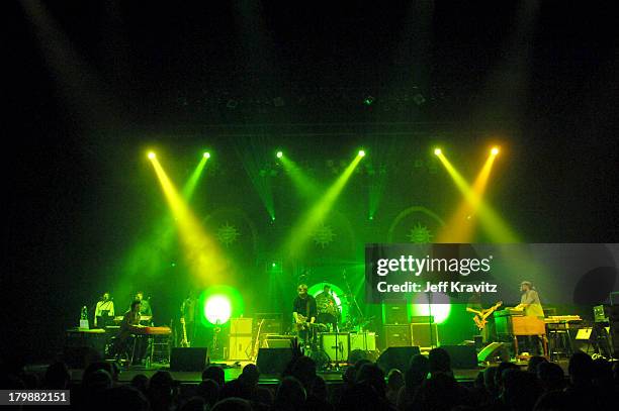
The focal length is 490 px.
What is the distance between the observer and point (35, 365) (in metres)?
9.97

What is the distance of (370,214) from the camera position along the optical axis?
13.8m

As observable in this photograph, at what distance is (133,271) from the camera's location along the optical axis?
13.0m

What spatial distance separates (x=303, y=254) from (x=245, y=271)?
1.69m

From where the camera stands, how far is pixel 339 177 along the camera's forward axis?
13.6m

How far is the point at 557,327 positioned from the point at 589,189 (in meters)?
3.87

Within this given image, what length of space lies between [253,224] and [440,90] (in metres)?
6.30

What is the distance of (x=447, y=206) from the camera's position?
45.1 feet

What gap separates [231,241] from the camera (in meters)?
13.8

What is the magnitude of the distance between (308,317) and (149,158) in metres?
6.22

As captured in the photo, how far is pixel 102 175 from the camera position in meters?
12.3

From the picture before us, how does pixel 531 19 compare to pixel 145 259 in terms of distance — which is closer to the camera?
pixel 531 19

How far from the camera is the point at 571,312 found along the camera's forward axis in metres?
12.7

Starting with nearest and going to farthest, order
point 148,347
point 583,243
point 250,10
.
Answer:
1. point 250,10
2. point 148,347
3. point 583,243

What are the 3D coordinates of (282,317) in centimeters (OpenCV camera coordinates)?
(-68, 287, 1260)

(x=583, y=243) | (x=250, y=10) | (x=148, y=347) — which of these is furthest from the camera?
(x=583, y=243)

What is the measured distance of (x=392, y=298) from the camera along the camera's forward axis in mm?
12680

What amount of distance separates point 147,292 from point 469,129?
30.1ft

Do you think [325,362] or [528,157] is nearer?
[325,362]

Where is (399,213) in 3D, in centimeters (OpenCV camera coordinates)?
(252, 23, 1390)

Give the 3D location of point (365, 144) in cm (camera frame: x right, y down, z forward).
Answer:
(143, -155, 1258)

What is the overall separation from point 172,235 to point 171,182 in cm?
147
